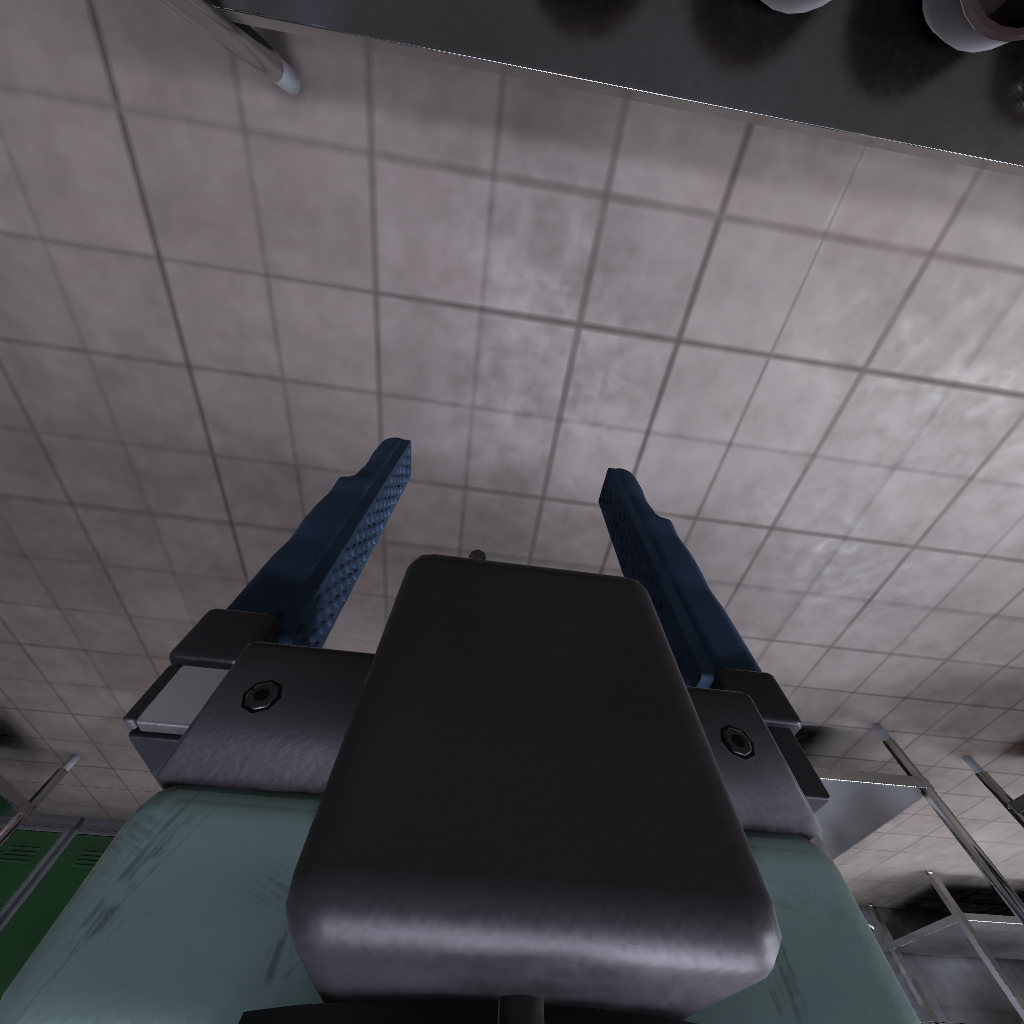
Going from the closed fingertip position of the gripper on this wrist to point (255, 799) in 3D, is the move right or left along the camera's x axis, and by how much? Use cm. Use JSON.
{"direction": "left", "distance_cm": 2.7}

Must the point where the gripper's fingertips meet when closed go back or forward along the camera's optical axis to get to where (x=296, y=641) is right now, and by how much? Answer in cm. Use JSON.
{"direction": "back", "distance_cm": 8.9}

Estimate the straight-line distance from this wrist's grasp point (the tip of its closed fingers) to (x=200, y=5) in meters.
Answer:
0.66

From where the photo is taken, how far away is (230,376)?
2.791ft

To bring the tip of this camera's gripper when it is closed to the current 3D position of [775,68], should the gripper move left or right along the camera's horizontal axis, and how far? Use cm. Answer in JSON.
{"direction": "right", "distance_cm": 30.3}

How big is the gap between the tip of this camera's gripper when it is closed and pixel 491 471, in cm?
79.7

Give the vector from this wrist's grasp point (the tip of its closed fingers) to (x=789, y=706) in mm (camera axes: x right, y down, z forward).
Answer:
(54, 54, -93)

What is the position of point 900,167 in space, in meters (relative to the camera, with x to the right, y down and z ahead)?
(0.642, -0.570, 0.658)

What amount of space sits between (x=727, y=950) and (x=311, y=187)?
0.95 metres

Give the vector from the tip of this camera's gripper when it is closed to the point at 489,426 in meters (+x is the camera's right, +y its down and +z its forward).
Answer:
(-0.049, -0.176, 0.732)

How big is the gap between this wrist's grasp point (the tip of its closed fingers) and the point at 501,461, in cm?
78.4

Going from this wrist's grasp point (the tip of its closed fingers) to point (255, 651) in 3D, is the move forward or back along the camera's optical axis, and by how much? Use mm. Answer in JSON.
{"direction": "back", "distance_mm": 108}

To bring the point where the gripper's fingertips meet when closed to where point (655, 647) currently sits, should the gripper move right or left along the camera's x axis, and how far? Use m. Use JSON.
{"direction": "right", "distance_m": 0.017}

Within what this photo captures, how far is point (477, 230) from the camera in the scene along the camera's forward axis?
71.1 cm

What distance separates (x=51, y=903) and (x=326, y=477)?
8.096ft

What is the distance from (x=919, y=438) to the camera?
900 millimetres

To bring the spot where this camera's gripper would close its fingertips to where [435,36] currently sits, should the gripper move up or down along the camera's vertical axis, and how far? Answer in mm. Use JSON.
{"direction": "up", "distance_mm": 517}

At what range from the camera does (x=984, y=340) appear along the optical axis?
79.3cm

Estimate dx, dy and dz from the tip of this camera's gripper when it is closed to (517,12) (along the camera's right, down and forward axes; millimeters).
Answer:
(8, -531, 269)

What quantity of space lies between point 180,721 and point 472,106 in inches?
34.62
